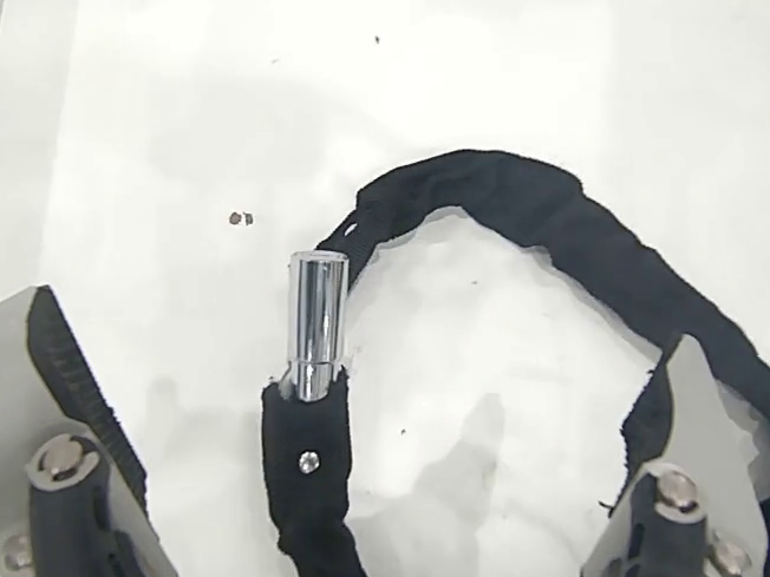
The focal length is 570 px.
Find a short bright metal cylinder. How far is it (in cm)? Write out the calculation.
Position in the image: (315, 320)
Edges: (315, 400), (320, 249)
Apparent size = sqrt((320 - 315)^2 + (400 - 249)^2) = 151 px
Real size ≈ 4.9 cm
Distance = focal length * real size / apparent size = 570 * 4.9 / 151 = 18.5 cm
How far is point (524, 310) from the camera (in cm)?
22.5
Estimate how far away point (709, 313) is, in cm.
21.2
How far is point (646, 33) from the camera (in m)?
0.27
